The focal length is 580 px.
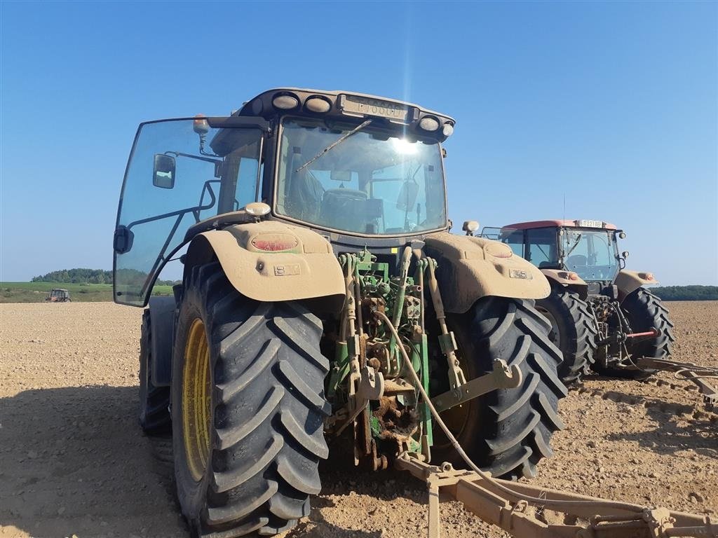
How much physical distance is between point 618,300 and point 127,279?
7274mm

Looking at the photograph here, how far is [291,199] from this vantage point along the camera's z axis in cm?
362

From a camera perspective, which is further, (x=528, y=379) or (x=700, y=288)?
(x=700, y=288)

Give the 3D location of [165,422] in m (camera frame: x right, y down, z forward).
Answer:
(-1.54, 1.22, 4.62)

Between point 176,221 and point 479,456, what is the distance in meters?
2.81

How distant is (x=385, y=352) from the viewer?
3.08 metres

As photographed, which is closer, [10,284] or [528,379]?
[528,379]

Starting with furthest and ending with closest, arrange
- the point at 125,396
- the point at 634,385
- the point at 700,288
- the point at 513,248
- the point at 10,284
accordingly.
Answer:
the point at 10,284, the point at 700,288, the point at 513,248, the point at 634,385, the point at 125,396

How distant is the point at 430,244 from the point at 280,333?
1.42 metres

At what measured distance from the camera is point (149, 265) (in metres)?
4.52

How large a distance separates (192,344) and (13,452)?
199cm

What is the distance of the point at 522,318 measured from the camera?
3.33m

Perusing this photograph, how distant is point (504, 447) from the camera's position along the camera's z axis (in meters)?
3.06

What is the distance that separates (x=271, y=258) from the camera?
2699mm

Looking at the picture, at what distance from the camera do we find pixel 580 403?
6.37 metres

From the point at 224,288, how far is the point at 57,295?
42988 millimetres

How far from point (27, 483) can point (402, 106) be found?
336 centimetres

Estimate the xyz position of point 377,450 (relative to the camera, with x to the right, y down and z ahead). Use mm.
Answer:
(99, 974, 3117)

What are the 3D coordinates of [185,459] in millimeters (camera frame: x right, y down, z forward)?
(-947, 1043, 3180)

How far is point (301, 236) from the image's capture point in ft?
9.64

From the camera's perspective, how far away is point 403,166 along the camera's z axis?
409 cm

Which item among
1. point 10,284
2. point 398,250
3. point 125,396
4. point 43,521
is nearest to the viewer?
point 43,521
